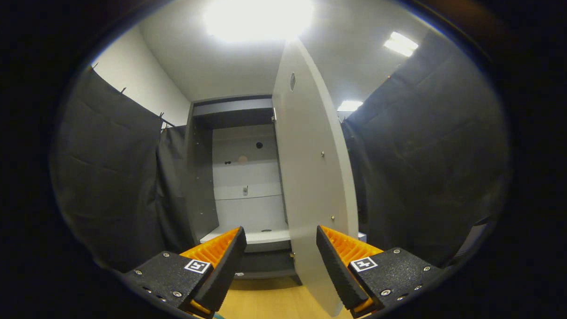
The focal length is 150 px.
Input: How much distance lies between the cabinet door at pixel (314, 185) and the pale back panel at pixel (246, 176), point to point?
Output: The distance from the cabinet door at pixel (314, 185) to the pale back panel at pixel (246, 176) is 0.572 metres.
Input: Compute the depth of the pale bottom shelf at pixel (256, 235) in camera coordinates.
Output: The distance from the camera to the pale bottom shelf at pixel (256, 235) comes out to 0.499 metres.
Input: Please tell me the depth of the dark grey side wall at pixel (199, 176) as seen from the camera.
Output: In camera coordinates, the dark grey side wall at pixel (199, 176) has a depth of 0.552 metres.
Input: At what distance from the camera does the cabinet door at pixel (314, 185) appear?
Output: The distance from the camera to the cabinet door at pixel (314, 185) comes out to 0.226 metres.
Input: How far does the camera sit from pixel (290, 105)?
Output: The z-distance from the camera to pixel (290, 105) is 0.323 metres.
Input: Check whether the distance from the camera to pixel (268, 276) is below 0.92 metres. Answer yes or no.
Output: yes
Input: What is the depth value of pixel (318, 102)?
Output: Pixel (318, 102) sits 0.184 metres from the camera.
